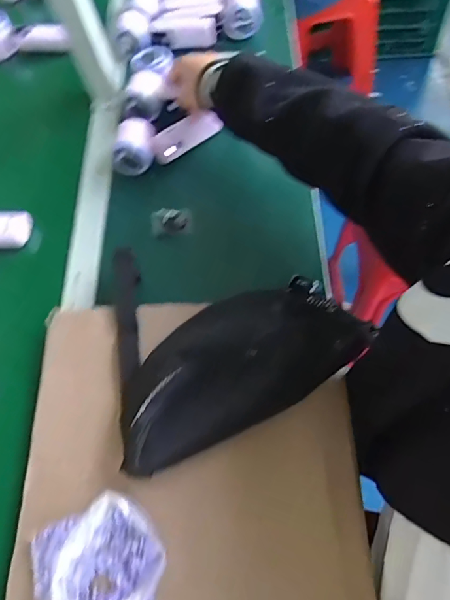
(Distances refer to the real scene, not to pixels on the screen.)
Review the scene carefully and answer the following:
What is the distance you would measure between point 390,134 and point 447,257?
5.79 inches

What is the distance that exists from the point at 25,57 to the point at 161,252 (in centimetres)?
52.7

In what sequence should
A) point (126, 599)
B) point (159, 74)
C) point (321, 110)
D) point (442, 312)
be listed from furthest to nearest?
point (159, 74) > point (321, 110) > point (126, 599) > point (442, 312)

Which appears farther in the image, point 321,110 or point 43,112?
point 43,112

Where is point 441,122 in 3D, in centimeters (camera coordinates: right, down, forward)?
(99.5, -81.3, 199.9)

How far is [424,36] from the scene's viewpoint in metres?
1.78

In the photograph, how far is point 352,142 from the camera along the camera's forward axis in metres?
0.43

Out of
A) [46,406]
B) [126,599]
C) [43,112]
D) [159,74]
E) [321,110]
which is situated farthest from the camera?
[43,112]

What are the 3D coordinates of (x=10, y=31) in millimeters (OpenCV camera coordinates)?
(-370, -465, 810)

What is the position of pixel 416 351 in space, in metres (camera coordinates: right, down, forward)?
(0.153, 0.042, 0.349)

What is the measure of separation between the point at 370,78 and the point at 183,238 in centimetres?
167.1

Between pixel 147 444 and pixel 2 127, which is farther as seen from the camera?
pixel 2 127

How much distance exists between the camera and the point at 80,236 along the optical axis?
2.006 feet

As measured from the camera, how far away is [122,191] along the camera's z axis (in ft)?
2.18

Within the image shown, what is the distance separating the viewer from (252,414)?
18.46 inches

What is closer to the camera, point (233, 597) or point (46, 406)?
point (233, 597)

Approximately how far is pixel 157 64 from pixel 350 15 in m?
0.99

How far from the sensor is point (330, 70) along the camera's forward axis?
5.935 ft

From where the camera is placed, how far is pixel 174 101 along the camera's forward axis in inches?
27.32

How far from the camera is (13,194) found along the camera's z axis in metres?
1.08

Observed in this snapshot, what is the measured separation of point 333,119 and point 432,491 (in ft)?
1.13

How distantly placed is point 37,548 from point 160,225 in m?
0.39

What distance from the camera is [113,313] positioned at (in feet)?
1.81
